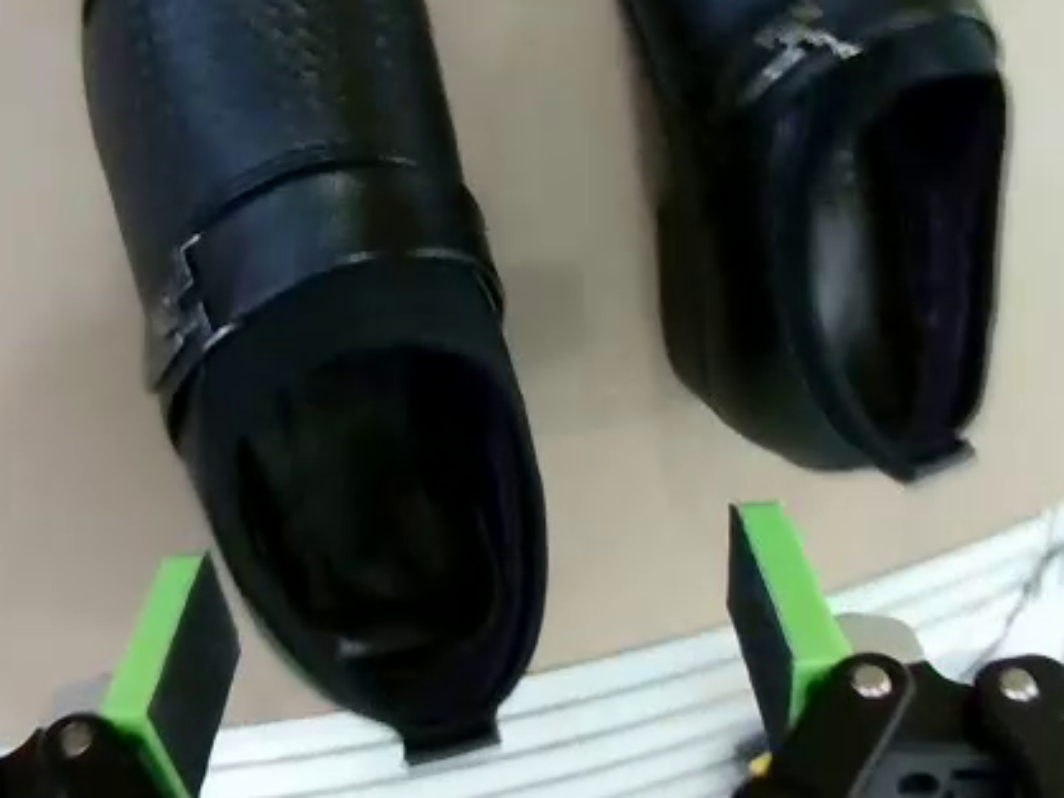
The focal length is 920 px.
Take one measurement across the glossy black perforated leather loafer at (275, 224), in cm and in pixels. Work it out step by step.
Physical size ~ 7.8 cm
Opposite edges: (130, 260), (463, 178)
Size in pixels = sqrt((463 - 130)**2 + (260 - 178)**2) = 343 px
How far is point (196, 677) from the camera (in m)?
0.118
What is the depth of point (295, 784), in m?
0.459
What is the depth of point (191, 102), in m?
0.189
